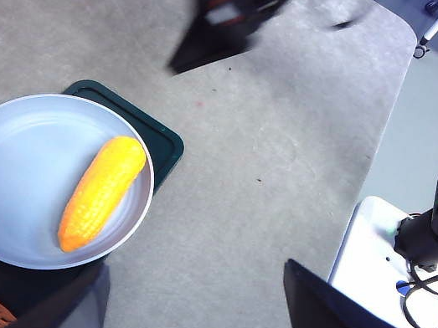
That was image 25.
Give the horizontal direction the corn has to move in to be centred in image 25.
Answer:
right
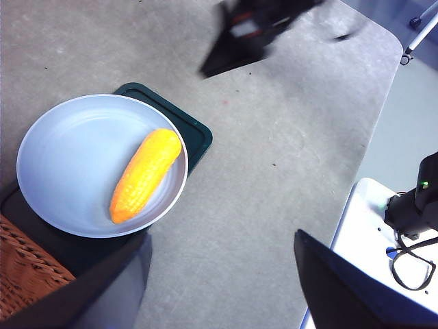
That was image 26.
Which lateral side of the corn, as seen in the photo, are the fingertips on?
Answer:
right
